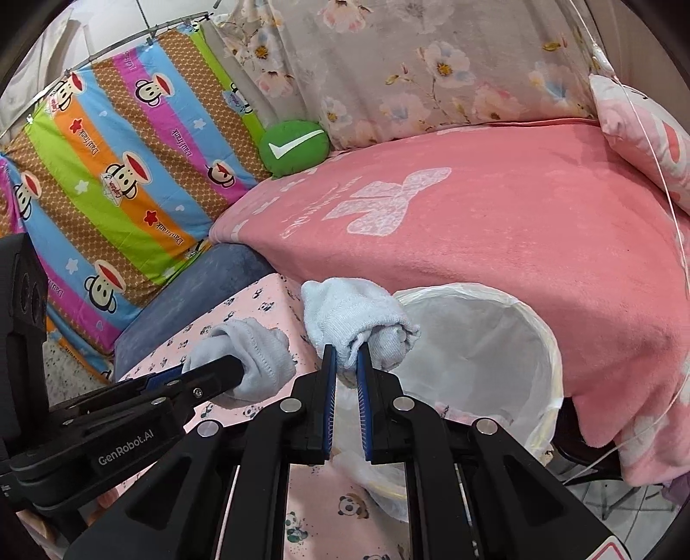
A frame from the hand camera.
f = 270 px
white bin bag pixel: (496, 345)
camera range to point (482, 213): 35.1 cm
